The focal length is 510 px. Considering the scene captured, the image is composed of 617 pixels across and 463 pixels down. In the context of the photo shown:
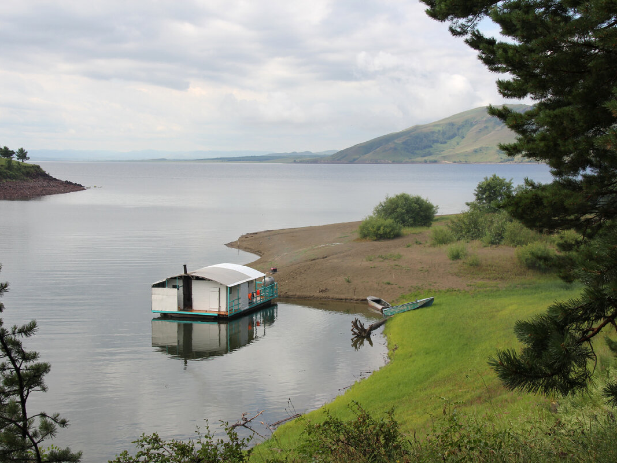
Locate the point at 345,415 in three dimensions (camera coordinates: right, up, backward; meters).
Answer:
(1.22, -6.09, -16.87)

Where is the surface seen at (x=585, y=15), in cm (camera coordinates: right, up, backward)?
(453, 352, -833)

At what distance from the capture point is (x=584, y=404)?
35.4ft

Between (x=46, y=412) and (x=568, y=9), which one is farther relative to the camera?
(x=46, y=412)

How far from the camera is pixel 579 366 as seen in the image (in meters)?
5.70

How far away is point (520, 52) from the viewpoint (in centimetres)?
938

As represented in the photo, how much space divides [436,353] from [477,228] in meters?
27.0

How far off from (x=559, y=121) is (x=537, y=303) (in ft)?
66.2

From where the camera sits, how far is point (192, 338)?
30964mm

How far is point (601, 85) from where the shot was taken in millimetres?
8890

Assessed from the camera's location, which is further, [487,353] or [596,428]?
[487,353]

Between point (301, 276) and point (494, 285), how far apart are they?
15548 millimetres

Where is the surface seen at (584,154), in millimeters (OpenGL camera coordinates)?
(5261, 1457, -9702)

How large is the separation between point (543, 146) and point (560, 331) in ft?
16.7

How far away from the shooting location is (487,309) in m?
29.0

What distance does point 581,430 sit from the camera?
8.21 m

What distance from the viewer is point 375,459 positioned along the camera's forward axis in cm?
789

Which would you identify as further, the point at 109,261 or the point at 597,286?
the point at 109,261

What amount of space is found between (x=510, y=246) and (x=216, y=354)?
27.1 meters

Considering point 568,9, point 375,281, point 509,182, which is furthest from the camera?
point 509,182

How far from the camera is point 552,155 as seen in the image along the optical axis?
10.4m

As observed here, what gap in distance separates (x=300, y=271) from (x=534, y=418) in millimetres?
34868

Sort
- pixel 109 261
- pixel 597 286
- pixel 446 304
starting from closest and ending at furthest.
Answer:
pixel 597 286 < pixel 446 304 < pixel 109 261
